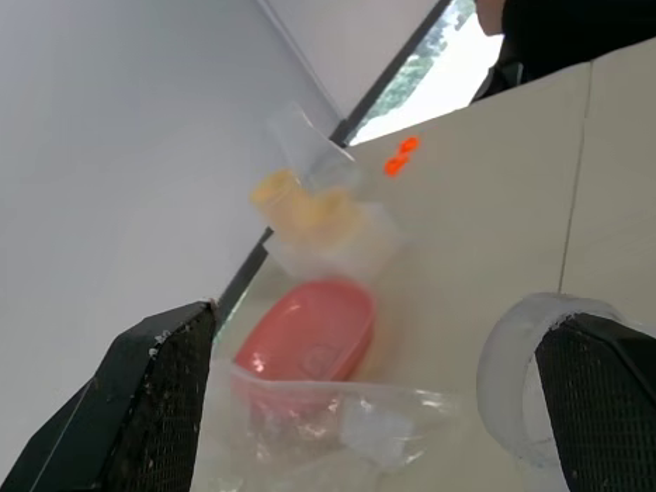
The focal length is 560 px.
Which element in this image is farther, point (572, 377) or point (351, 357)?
point (351, 357)

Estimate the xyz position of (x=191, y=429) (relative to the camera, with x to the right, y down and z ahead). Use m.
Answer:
(-0.020, 0.027, 0.081)

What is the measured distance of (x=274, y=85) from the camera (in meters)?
0.920

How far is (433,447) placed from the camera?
36.5cm

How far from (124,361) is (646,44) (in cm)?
64.6

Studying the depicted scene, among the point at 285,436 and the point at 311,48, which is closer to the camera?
the point at 285,436

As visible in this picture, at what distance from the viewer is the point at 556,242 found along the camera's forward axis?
1.445ft

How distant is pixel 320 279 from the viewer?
555 millimetres

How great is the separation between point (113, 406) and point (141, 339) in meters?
0.013

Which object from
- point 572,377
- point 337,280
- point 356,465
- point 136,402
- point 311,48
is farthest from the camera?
point 311,48

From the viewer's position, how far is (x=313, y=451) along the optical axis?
1.260 ft

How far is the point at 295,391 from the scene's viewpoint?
1.301ft

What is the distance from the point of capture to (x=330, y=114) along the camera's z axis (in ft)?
3.285

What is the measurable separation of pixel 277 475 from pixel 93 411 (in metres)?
0.347

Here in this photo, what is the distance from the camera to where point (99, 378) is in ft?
0.222

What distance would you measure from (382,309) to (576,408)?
41.8 centimetres

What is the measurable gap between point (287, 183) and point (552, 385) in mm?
472

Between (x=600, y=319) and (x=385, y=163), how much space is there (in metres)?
0.635

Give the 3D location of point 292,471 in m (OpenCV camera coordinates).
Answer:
(-0.025, 0.158, 0.380)

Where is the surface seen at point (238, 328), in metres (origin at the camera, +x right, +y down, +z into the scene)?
(-0.108, 0.099, 0.665)

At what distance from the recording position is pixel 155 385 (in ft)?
0.228

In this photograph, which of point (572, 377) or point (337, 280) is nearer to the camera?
point (572, 377)

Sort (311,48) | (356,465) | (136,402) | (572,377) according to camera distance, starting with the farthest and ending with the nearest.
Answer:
(311,48) > (356,465) > (572,377) > (136,402)
